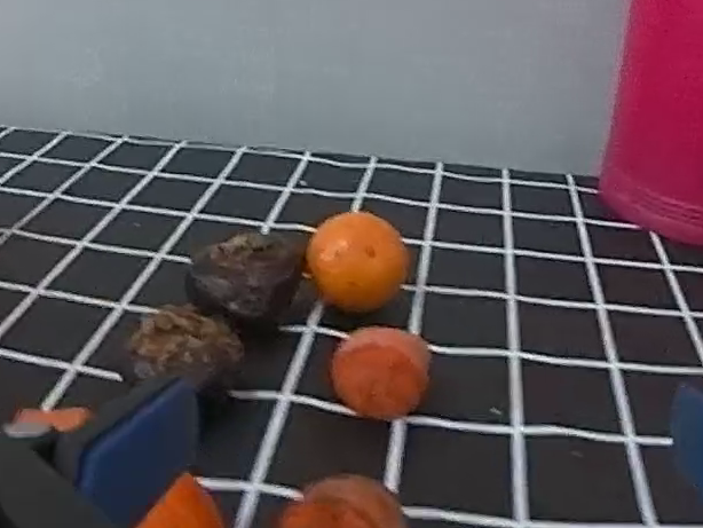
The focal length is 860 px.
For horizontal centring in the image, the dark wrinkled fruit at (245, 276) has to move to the right.
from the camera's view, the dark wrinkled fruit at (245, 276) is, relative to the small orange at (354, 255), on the left.
